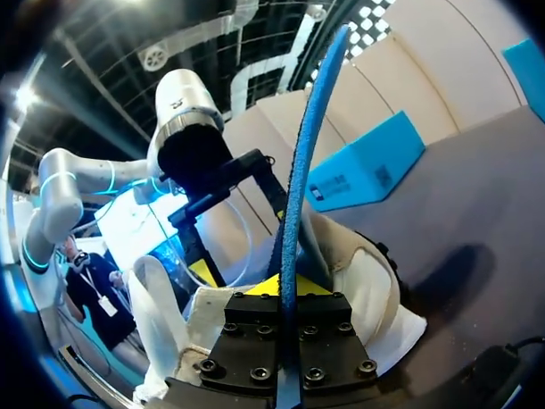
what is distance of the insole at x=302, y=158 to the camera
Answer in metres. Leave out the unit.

0.078

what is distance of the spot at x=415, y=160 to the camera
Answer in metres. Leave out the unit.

0.396

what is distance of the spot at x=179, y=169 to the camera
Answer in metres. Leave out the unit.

0.167

